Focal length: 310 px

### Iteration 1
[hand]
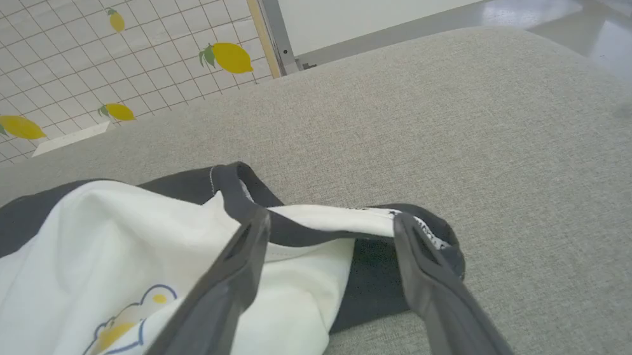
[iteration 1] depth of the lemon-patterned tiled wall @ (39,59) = 71.6 cm

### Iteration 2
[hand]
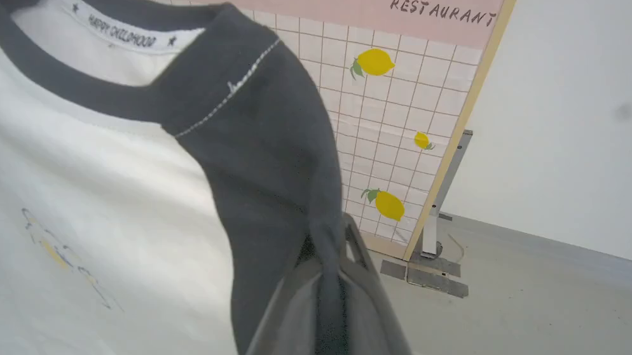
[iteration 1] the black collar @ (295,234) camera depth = 14.1 cm
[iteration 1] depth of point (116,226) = 16.6 cm
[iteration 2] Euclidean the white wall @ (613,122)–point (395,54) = 54.4 cm
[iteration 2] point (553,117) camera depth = 72.7 cm
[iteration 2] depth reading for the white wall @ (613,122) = 68.8 cm
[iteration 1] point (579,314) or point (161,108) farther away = Point (161,108)
